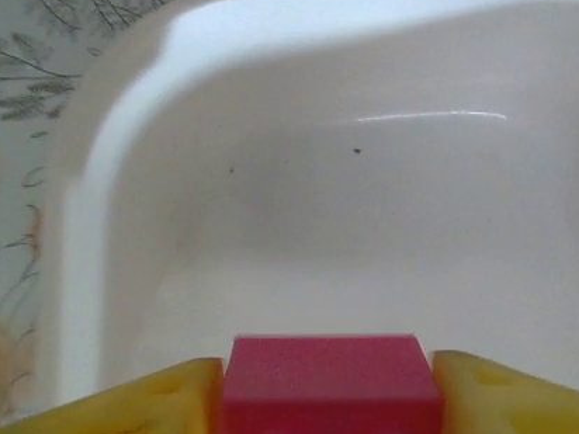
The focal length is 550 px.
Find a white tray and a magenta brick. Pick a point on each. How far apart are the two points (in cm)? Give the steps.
White tray: pixel (426, 197), depth ~ 18.4 cm
Magenta brick: pixel (329, 385), depth ~ 8.3 cm
Gap across the image ~ 4.3 cm
Depth gap = 18.4 - 8.3 = 10.1 cm
Total distance = sqrt(gap across the image**2 + depth gap**2) = sqrt(4.3**2 + 10.1**2) = 11.0 cm
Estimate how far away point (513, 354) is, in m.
0.169
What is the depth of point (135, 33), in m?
0.134
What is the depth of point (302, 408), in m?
0.078
